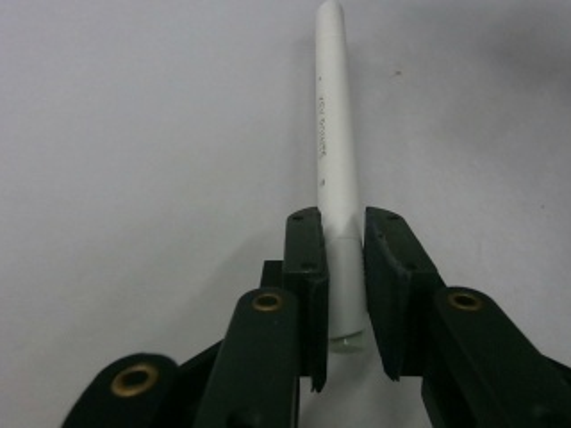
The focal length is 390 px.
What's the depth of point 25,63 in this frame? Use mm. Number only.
189
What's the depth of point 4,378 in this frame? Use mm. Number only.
111
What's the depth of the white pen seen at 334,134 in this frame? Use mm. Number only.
122
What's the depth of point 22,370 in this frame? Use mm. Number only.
112
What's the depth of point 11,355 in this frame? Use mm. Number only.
114
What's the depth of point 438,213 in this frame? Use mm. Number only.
139
